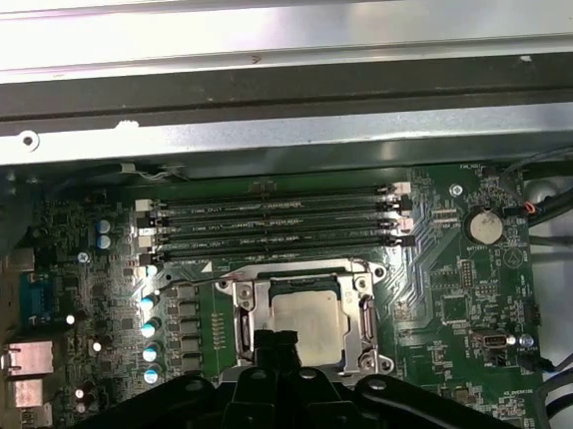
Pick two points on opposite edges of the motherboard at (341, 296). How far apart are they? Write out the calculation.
True size ≈ 30.5 cm
Edge pixels: (20, 295), (534, 297)
Size in the image = √((534 − 20)² + (297 − 295)²) = 514 px
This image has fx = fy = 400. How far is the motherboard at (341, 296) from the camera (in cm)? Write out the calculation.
Distance from the camera = focal length × true size / size in the image = 400 × 30.5 / 514 = 23.7 cm
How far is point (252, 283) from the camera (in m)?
0.231
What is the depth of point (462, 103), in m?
0.092
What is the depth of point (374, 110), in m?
0.092
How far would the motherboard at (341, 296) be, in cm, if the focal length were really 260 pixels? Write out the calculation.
Distance from the camera = focal length × true size / size in the image = 260 × 30.5 / 514 = 15.4 cm
